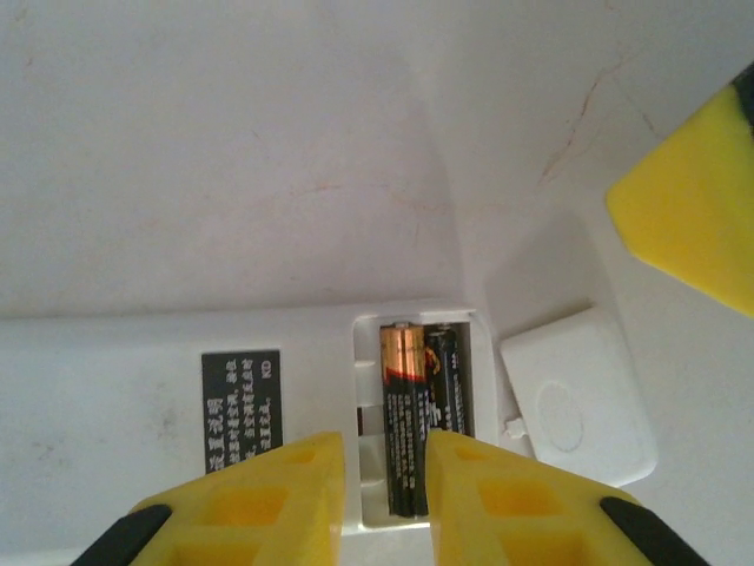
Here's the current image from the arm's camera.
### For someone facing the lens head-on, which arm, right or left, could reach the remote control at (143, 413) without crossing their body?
right

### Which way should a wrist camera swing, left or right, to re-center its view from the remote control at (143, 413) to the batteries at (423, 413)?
right

